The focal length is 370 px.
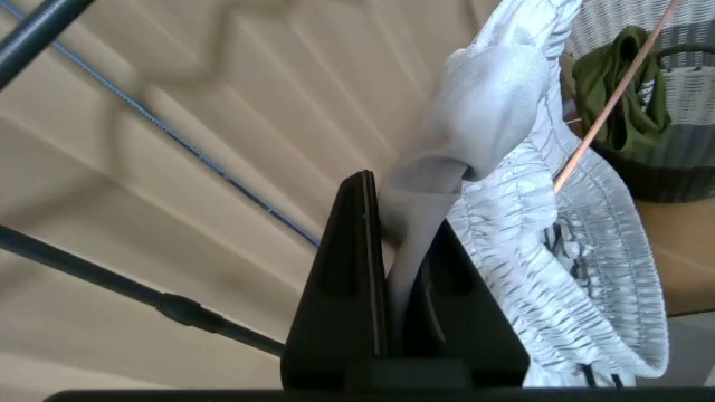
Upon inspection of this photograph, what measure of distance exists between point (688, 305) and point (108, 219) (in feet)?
4.179

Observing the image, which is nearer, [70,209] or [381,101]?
[70,209]

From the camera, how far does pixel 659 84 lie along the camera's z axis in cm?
68.9

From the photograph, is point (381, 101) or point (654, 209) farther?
point (654, 209)

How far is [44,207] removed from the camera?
0.515 metres

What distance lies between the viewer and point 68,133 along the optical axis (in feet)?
1.730

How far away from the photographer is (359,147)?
804 millimetres

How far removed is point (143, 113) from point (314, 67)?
317 mm

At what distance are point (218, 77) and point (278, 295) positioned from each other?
518 millimetres

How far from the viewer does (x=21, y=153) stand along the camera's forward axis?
1.654 ft

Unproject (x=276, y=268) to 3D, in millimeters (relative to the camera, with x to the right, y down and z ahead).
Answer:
(-183, 165, 851)

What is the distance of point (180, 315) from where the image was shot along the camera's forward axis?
491mm

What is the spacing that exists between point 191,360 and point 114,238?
0.341 metres

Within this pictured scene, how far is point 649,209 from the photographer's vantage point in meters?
1.016

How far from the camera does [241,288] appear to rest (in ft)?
2.605

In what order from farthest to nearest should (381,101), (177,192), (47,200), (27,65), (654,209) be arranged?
1. (654,209)
2. (381,101)
3. (177,192)
4. (47,200)
5. (27,65)

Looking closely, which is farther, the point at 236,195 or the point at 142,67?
the point at 236,195

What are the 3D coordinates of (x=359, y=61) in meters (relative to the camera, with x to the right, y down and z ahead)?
(0.009, -0.277, 0.741)

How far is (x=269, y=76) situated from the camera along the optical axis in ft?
2.083

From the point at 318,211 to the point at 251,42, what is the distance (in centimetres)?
37.4

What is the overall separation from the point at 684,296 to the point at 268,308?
1.019m

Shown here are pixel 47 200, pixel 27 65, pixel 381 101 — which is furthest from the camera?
pixel 381 101

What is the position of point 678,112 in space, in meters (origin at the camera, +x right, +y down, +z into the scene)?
(0.667, -0.176, 0.746)
